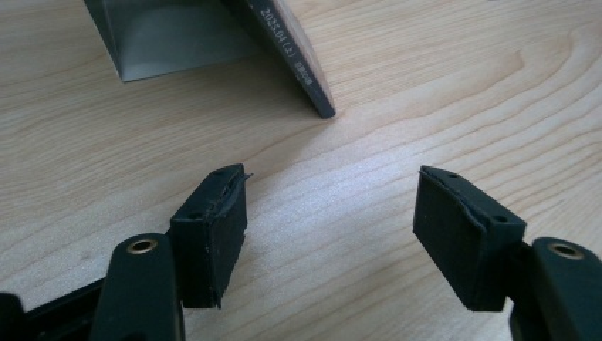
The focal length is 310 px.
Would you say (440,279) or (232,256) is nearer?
(232,256)

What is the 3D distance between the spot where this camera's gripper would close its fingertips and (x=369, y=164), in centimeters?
3.3

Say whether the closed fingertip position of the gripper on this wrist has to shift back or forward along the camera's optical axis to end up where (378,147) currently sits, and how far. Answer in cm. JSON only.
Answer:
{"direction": "forward", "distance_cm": 3.0}

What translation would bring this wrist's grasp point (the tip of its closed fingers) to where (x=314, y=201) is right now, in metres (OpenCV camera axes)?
(-0.004, 0.005, 0.011)

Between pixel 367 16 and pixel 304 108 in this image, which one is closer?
pixel 304 108

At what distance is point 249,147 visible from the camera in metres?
0.137

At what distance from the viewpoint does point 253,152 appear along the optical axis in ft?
0.443

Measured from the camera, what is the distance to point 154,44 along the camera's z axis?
167 mm

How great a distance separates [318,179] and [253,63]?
0.261 ft

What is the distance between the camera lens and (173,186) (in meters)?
0.123

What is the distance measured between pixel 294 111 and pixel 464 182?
0.087m

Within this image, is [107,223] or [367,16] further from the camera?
[367,16]

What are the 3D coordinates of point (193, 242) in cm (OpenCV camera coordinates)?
(-2.4, 1.6, 6.8)

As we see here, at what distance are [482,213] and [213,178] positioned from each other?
0.070 m

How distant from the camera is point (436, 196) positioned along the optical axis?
86 mm

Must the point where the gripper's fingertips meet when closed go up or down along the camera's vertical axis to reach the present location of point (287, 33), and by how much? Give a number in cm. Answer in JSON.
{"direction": "up", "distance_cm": 5.2}

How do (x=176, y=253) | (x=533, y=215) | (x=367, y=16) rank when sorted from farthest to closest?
(x=367, y=16), (x=533, y=215), (x=176, y=253)

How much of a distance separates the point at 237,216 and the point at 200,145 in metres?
0.060

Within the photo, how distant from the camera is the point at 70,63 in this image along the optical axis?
0.510 feet

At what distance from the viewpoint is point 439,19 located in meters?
0.210

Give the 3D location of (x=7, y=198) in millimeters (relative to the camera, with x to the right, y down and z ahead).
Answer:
(-109, 10, 114)

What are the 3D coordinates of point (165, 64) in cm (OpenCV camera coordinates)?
(-7.1, -5.5, 16.0)

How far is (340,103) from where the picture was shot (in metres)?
0.157

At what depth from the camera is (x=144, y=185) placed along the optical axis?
0.399 ft

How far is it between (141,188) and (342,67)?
11.9 centimetres

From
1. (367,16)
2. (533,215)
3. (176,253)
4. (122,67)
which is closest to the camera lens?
(176,253)
